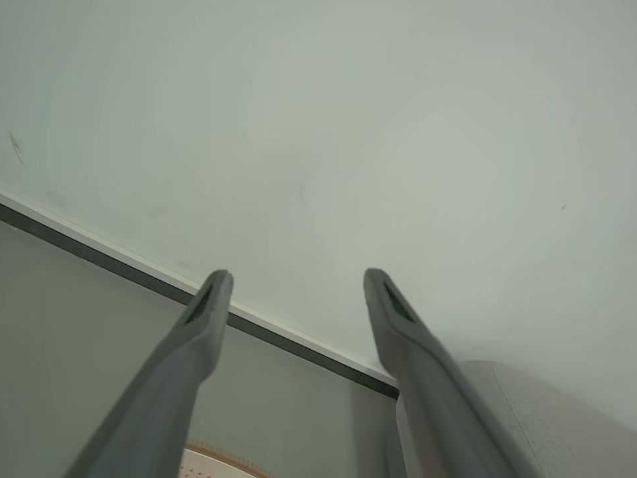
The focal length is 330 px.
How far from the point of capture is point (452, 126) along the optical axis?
0.533 metres

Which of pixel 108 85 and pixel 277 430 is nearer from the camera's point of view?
pixel 108 85

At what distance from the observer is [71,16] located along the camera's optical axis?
0.433 meters

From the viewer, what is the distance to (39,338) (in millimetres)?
482

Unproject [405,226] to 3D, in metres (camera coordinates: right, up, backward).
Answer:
(0.162, 0.023, -0.622)

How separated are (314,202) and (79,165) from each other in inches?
16.89

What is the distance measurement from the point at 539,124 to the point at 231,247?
567 mm

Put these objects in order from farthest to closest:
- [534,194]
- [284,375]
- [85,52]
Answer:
[284,375], [534,194], [85,52]

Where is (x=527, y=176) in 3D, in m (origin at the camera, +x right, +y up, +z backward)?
(0.354, 0.106, -0.577)

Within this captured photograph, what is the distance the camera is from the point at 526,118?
1.739 ft

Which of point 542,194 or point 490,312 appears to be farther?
point 490,312

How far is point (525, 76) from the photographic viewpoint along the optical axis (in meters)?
0.499

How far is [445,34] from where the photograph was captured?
470mm

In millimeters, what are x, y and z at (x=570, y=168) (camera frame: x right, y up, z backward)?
(424, 119, -573)

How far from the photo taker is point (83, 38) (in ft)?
1.469

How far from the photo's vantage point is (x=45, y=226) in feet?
1.949

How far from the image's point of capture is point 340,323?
751 millimetres

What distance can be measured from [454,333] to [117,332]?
0.728 meters

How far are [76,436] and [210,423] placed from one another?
211 millimetres

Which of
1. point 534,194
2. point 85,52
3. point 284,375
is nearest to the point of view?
point 85,52

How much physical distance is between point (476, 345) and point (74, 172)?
93.5 centimetres

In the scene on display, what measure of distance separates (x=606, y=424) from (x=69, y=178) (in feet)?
3.564

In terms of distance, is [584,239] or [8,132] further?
[584,239]
